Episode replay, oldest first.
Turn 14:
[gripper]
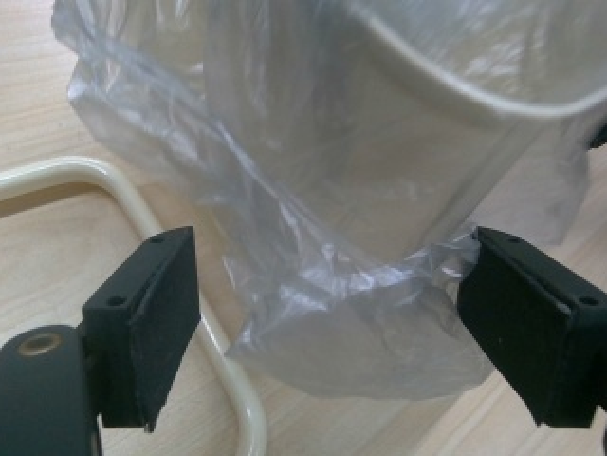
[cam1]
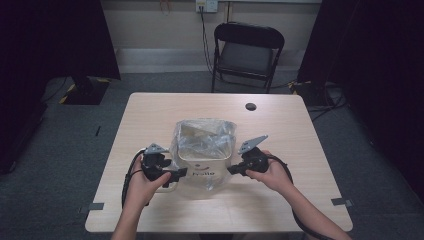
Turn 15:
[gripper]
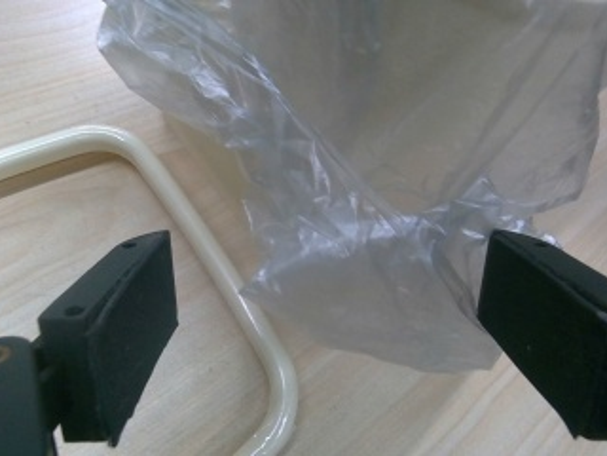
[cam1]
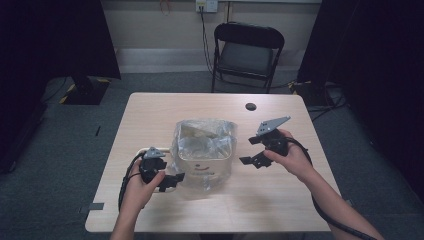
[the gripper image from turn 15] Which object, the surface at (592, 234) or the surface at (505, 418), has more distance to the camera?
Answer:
the surface at (592, 234)
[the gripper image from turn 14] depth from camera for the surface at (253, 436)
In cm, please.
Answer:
~15.9 centimeters
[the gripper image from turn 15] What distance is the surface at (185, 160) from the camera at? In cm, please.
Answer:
~20.3 centimeters
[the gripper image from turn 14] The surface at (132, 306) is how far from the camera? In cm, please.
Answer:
~6.7 centimeters
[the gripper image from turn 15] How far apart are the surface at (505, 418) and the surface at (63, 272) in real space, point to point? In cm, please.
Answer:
~19.9 centimeters
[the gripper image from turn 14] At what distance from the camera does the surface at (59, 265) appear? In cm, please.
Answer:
~17.1 centimeters
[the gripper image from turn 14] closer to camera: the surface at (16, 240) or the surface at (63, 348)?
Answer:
the surface at (63, 348)
